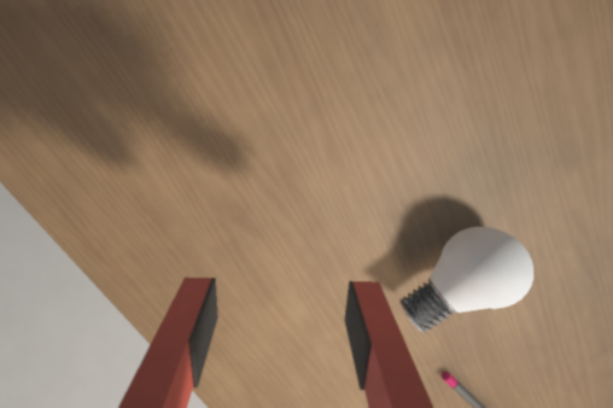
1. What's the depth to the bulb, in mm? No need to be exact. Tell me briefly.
It's about 178 millimetres away.
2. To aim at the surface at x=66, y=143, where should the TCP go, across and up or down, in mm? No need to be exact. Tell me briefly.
It needs 134 millimetres to the left and 47 millimetres up.
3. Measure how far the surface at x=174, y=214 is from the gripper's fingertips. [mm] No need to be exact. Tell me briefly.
I'd put it at 115 millimetres.
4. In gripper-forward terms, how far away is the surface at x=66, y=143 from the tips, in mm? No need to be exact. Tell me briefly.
Looks like 88 millimetres.
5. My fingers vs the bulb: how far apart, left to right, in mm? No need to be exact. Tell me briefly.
Looks like 107 millimetres to the right.
